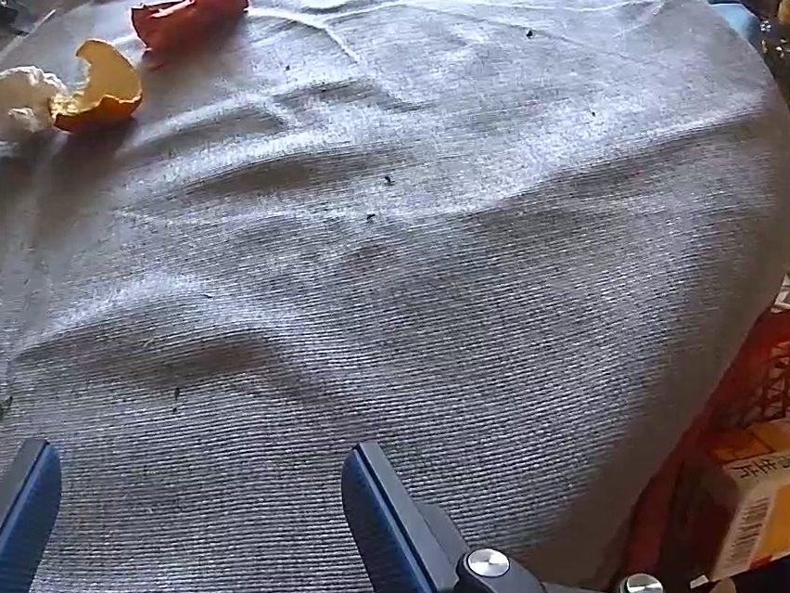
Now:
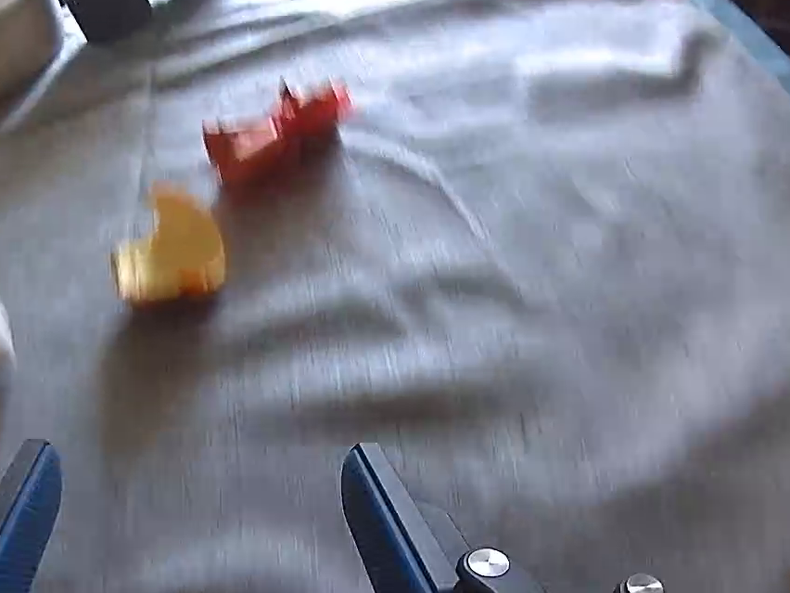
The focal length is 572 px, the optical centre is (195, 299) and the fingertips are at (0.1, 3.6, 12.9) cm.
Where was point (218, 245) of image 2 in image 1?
[135, 81]
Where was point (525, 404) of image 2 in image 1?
[390, 164]
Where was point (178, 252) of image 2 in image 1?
[103, 86]
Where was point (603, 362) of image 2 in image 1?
[463, 134]
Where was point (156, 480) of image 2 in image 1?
[73, 249]
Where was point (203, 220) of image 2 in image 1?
[125, 66]
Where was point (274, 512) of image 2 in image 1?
[173, 260]
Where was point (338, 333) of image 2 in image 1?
[231, 132]
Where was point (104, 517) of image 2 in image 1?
[28, 286]
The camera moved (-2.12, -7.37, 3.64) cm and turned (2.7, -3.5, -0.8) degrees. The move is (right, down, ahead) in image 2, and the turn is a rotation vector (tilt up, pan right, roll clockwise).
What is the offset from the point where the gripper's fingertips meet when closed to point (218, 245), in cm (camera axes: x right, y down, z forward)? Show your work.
In image 1: (135, 81)
Lens distortion: too large to triangulate
Estimated depth ≈ 24.3 cm
Right of the camera = (x - centre x) × depth / focal length = (218 - 195) × 24.3 / 572 = 1.0 cm
Down from the camera = (y - centre y) × depth / focal length = (245 - 299) × 24.3 / 572 = -2.3 cm
From the fingertips = (right, down, depth) - fingertips = (1.0, -2.3, 24.3) - (0.1, 3.6, 12.9) = (0.9, -5.9, 11.4) cm
Is that point where the fingertips would close? no
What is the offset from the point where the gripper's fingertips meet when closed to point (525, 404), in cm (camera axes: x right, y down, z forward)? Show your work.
In image 1: (390, 164)
Lens distortion: too large to triangulate
Estimated depth ≈ 16.0 cm
Right of the camera ≈ 10.6 cm
Down from the camera ≈ 3.4 cm
From the fingertips = (right, down, depth) - fingertips = (10.6, 3.4, 16.0) - (0.1, 3.6, 12.9) = (10.5, -0.2, 3.1) cm
Is that point where the fingertips would close? no
